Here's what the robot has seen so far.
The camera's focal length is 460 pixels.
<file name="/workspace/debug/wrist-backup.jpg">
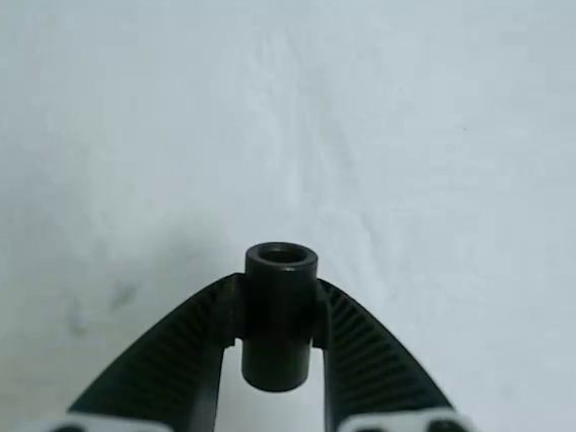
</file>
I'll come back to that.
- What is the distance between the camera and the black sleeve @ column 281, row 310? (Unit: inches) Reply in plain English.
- About 4.9 inches.
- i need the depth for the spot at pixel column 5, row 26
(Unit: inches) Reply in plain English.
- 8.5 inches, roughly.
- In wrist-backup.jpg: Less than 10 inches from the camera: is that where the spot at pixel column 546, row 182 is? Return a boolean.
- true
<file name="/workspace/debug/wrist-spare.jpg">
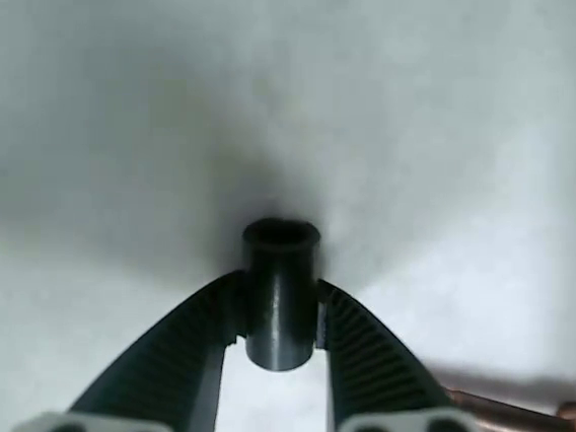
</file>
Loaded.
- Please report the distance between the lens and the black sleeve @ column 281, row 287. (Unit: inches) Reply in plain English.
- Looks like 4.4 inches.
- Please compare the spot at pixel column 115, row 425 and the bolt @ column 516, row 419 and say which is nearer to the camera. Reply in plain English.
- The spot at pixel column 115, row 425.
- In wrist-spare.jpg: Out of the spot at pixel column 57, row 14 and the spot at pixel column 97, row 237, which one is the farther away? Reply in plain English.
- I think the spot at pixel column 97, row 237.
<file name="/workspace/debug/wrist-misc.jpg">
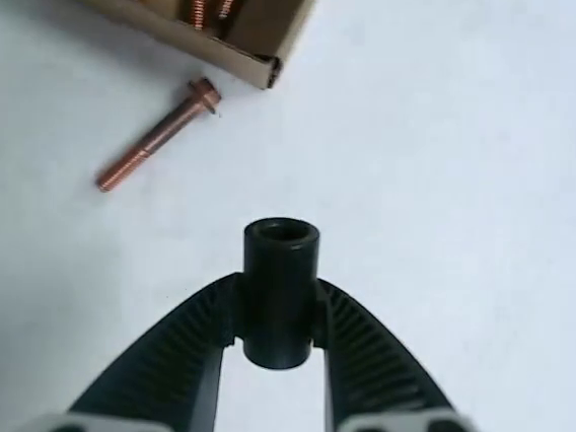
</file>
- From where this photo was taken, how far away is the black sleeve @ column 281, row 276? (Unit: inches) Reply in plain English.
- About 4.7 inches.
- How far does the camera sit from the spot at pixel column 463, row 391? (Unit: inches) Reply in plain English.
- Close to 9.6 inches.
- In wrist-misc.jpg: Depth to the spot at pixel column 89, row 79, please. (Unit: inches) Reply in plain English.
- It's 8.9 inches away.
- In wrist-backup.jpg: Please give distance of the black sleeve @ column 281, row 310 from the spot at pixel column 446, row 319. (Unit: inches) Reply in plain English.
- Just about 3.1 inches.
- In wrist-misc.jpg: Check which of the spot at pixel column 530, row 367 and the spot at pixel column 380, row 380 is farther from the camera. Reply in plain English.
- That's the spot at pixel column 530, row 367.
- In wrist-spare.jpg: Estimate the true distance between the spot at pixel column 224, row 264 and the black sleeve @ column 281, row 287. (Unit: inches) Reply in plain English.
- About 0.9 inches.
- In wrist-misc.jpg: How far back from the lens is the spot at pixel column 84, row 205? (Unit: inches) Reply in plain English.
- Looks like 9.0 inches.
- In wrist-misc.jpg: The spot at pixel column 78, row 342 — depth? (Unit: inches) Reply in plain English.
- Its depth is about 9.1 inches.
